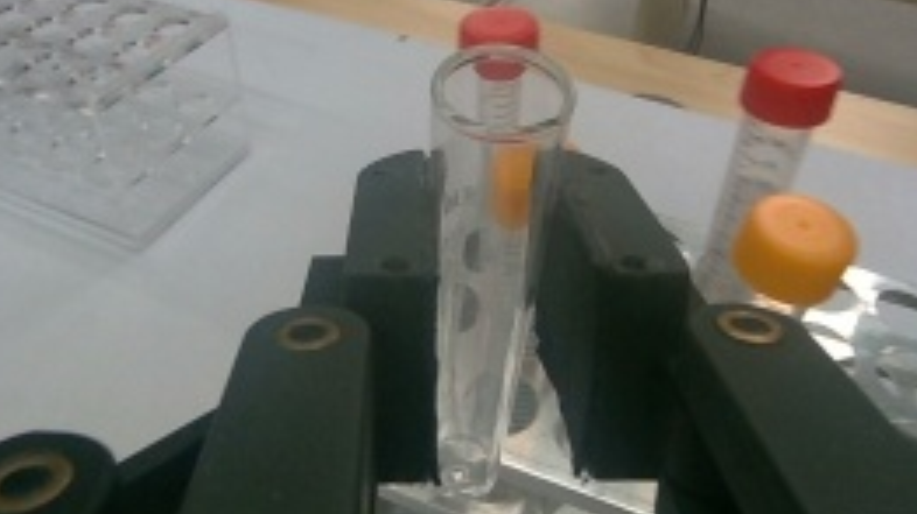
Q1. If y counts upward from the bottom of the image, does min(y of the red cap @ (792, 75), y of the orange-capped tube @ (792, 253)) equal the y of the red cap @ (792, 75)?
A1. no

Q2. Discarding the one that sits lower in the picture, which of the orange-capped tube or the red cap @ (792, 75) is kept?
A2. the red cap

